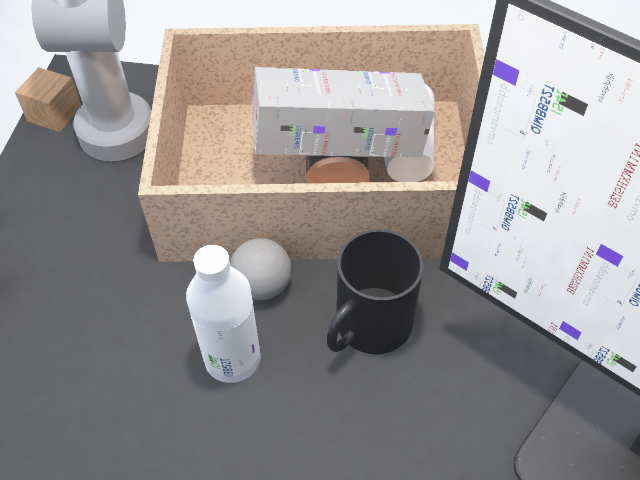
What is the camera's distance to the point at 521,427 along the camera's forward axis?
2.480 ft

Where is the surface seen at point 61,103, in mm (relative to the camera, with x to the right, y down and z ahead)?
(-330, -174, 981)

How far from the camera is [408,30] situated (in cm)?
92.6

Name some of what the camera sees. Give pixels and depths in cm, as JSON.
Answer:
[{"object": "mug", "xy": [376, 276], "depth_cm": 82.9}, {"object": "box", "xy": [340, 113], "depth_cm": 79.6}]

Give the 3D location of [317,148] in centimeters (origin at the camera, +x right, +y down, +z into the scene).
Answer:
(-0.3, -9.8, 82.6)

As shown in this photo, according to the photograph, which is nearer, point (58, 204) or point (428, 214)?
point (428, 214)

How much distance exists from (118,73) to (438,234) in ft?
1.359

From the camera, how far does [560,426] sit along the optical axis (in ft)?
2.447

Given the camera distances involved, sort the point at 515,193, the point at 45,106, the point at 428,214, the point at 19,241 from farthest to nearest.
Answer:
1. the point at 45,106
2. the point at 19,241
3. the point at 428,214
4. the point at 515,193

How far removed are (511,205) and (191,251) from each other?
1.295ft

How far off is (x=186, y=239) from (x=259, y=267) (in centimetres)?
10.0

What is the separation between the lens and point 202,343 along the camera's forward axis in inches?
28.94

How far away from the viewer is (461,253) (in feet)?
2.251

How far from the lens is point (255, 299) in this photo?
0.821 meters

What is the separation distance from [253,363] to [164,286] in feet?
0.491

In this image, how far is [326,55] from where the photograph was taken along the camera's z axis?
954 mm

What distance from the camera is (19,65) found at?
2.211 m

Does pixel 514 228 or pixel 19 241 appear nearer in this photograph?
pixel 514 228
